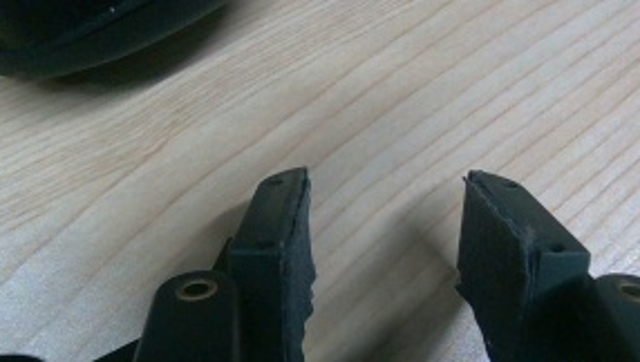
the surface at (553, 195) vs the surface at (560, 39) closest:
the surface at (553, 195)
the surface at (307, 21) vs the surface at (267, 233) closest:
the surface at (267, 233)
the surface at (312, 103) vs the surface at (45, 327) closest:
the surface at (45, 327)
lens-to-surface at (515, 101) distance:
13.2 cm
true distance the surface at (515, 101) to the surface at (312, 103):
5.6 cm
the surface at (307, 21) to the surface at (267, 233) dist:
8.7 cm
